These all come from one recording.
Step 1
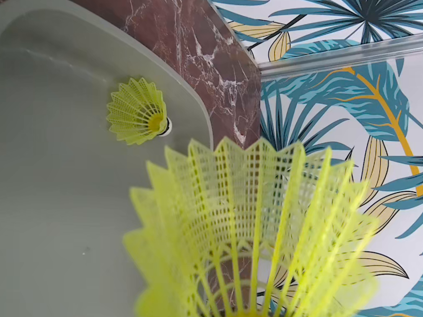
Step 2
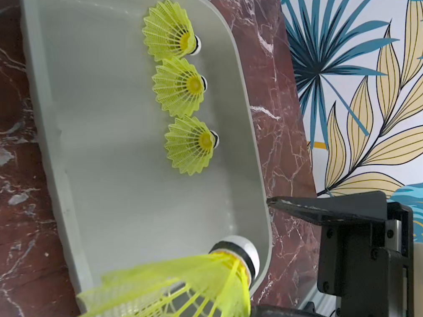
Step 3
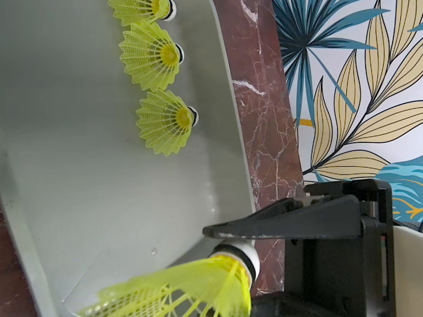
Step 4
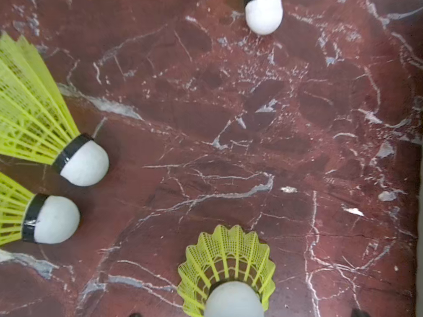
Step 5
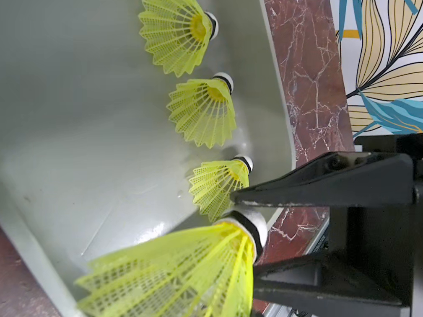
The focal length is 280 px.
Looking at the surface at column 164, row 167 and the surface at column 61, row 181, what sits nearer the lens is the surface at column 61, row 181.
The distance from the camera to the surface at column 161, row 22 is 26.3 cm.
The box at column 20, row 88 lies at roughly 19.9 cm from the camera.
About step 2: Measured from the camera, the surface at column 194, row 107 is 35.2 cm away.
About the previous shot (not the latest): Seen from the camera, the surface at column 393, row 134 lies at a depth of 19.5 cm.
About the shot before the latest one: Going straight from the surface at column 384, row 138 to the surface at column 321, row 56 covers 7.4 cm.
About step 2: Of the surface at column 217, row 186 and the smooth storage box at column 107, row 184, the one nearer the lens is the smooth storage box at column 107, row 184.
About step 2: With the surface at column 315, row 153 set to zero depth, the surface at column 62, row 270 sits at -49.5 cm.
